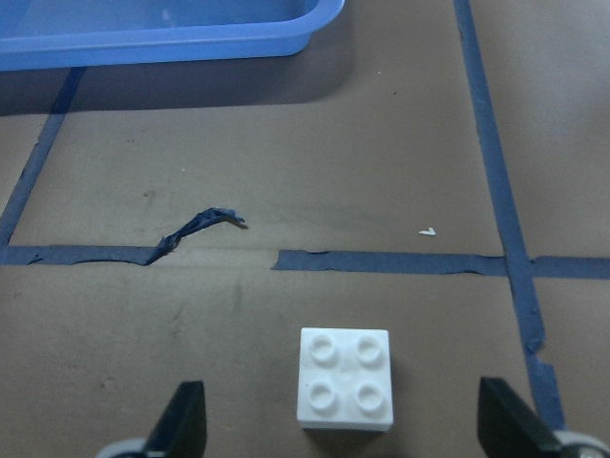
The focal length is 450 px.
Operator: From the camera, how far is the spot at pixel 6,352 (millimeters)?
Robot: 187 millimeters
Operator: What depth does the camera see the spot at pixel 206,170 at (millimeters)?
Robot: 231 millimeters
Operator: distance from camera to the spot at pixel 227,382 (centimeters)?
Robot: 17.6 centimeters
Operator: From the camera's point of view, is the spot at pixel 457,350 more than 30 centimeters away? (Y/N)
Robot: N
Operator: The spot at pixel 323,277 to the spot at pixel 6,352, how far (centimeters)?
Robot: 13.7 centimeters
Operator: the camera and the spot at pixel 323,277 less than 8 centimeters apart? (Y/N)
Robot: N
